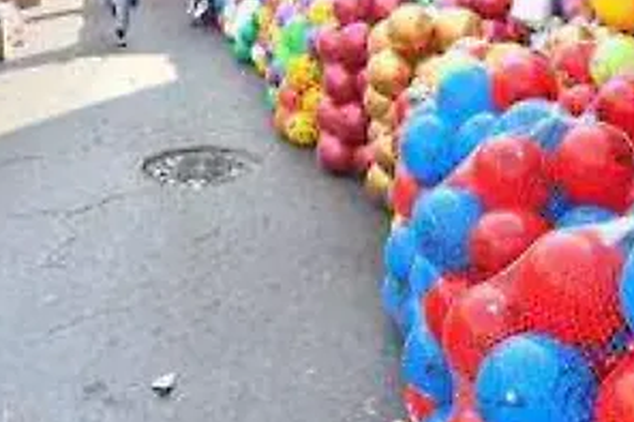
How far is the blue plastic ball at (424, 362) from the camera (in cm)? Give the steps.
Edges: (411, 323), (445, 403)
True size ≈ 24.9 cm
Size in the image = √((445 − 411)² + (403 − 323)²) = 87 px
Focal length ≈ 1030 px
Depth = focal length × true size / size in the image = 1030 × 24.9 / 87 = 294.8 cm
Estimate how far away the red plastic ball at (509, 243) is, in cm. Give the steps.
Edges: (475, 272), (538, 213)
True size ≈ 23.1 cm
Size in the image = √((538 − 475)² + (272 − 213)²) = 86 px
Depth = focal length × true size / size in the image = 1030 × 23.1 / 86 = 276.7 cm
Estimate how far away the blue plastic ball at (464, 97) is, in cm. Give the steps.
Edges: (463, 65), (463, 120)
True size ≈ 21.0 cm
Size in the image = 120 − 65 = 55 px
Depth = focal length × true size / size in the image = 1030 × 21.0 / 55 = 393.3 cm
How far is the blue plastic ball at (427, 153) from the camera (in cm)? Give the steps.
Edges: (427, 112), (427, 186)
True size ≈ 26.6 cm
Size in the image = 186 − 112 = 74 px
Depth = focal length × true size / size in the image = 1030 × 26.6 / 74 = 370.2 cm
